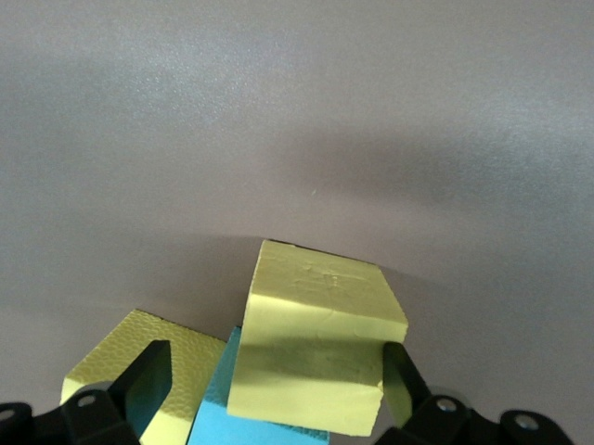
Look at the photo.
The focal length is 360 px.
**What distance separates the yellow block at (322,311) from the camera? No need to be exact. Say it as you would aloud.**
one hundred thirty-seven millimetres

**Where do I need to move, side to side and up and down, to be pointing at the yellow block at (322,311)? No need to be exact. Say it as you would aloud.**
nineteen millimetres right and thirty-two millimetres up

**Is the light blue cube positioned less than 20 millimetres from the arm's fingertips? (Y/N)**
N

